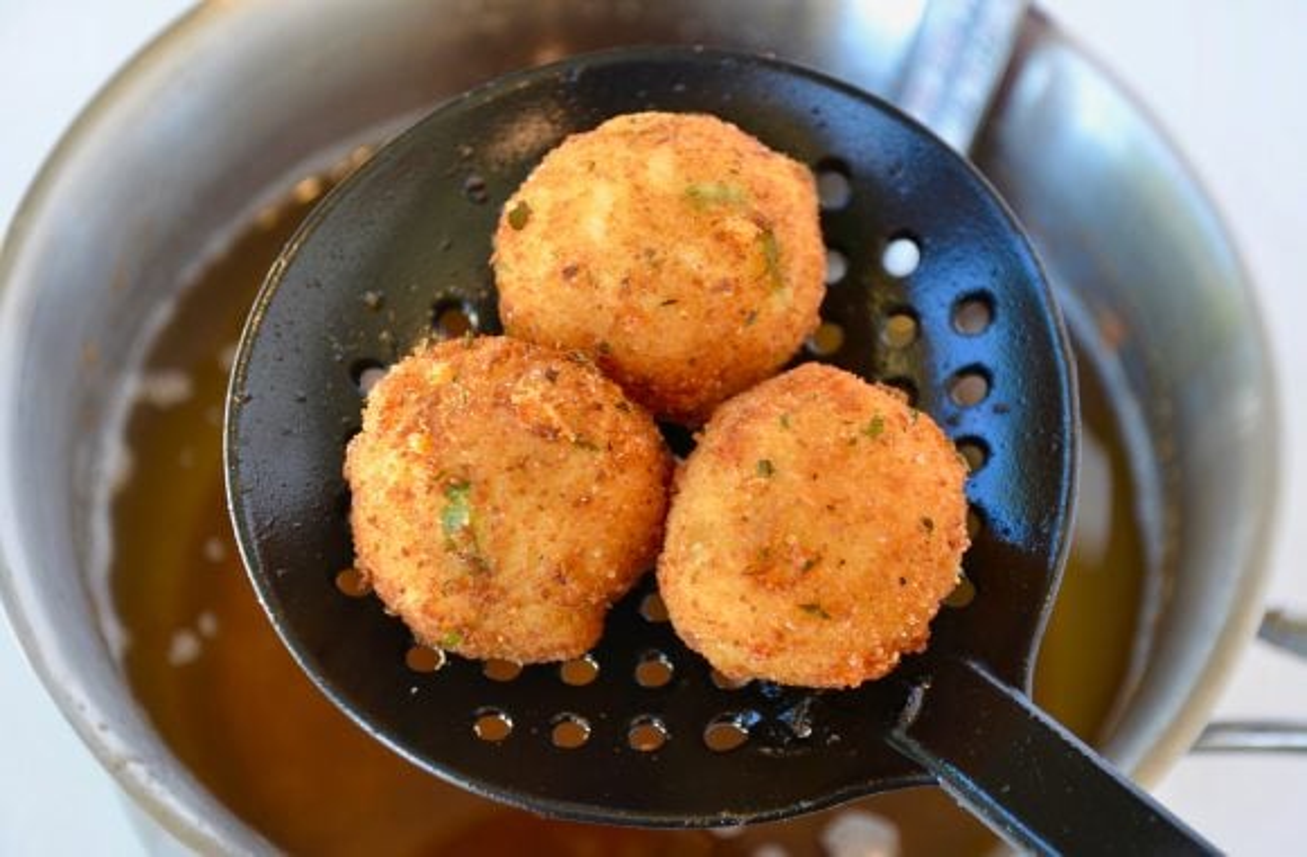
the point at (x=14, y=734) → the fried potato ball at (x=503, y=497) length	5 inches
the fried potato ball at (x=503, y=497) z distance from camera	10 inches
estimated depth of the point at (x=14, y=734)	12 inches
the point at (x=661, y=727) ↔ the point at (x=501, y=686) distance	1 inch
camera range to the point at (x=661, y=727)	10 inches
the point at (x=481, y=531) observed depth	10 inches
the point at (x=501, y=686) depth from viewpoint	10 inches
